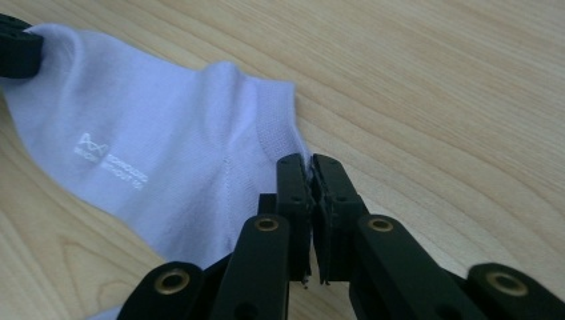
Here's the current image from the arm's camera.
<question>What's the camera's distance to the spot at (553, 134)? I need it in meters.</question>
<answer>roughly 0.121 meters</answer>
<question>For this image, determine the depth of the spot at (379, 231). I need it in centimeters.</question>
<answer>roughly 6.8 centimeters</answer>
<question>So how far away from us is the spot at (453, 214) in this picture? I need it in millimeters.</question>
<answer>roughly 114 millimeters</answer>
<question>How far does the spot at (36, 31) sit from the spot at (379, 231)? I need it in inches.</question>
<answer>roughly 7.0 inches</answer>
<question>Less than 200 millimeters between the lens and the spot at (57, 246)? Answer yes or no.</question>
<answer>yes</answer>
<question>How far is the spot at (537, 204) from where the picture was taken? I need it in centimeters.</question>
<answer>roughly 11.1 centimeters</answer>
